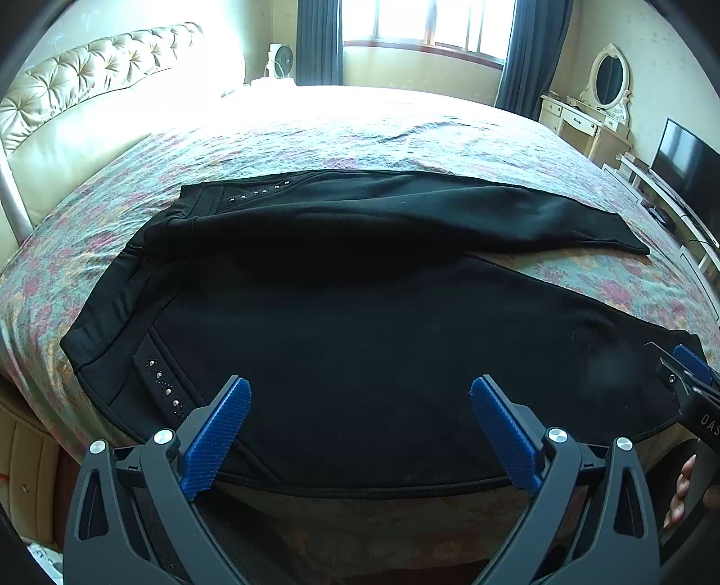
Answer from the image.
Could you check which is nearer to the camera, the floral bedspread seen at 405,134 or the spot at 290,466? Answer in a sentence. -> It looks like the spot at 290,466 is nearer.
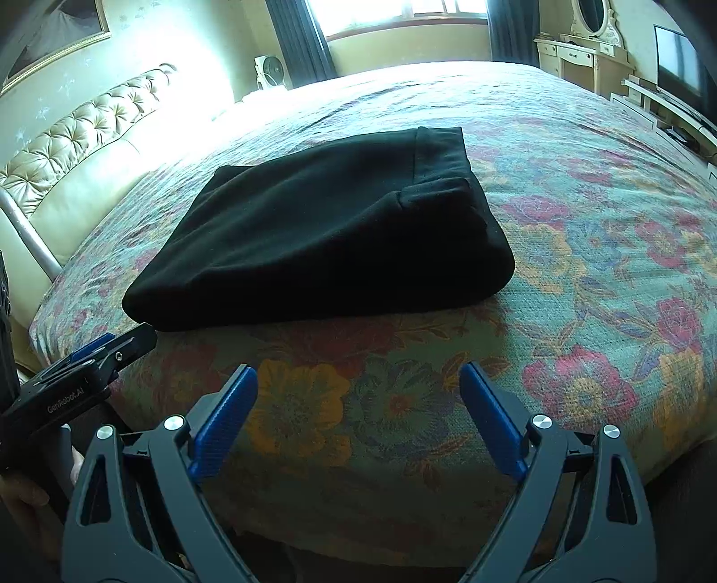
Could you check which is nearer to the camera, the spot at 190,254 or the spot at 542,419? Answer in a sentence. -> It looks like the spot at 542,419 is nearer.
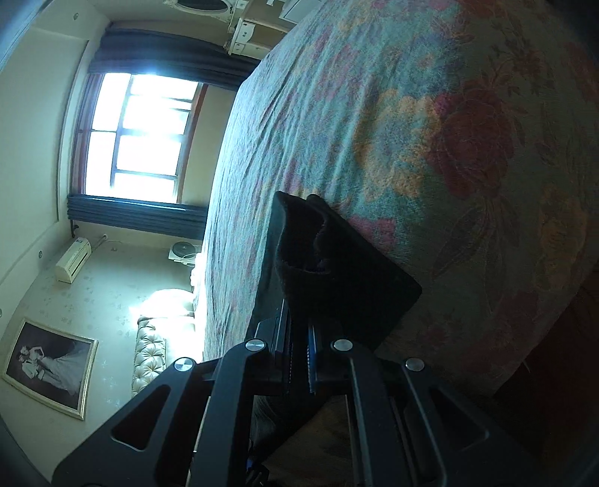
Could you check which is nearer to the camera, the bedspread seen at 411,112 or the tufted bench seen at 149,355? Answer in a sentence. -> It looks like the bedspread is nearer.
